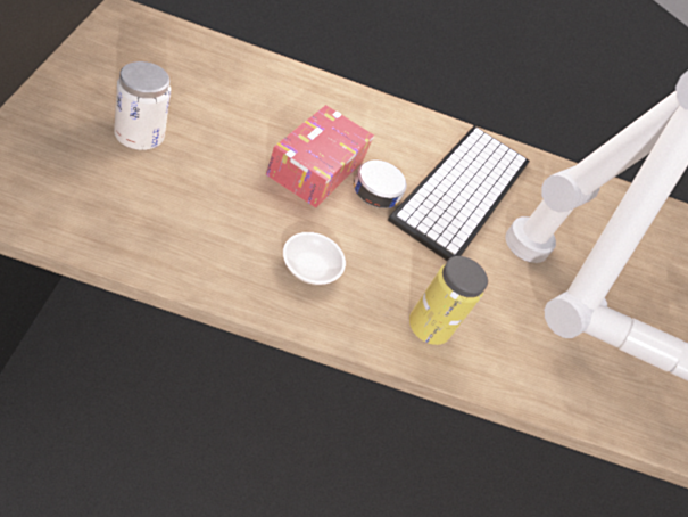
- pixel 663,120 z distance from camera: 87.3 cm
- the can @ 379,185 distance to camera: 107.6 cm
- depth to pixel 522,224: 112.1 cm
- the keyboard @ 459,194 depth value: 115.7 cm
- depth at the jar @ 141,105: 94.0 cm
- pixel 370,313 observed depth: 94.9 cm
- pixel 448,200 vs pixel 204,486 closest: Pixel 448,200
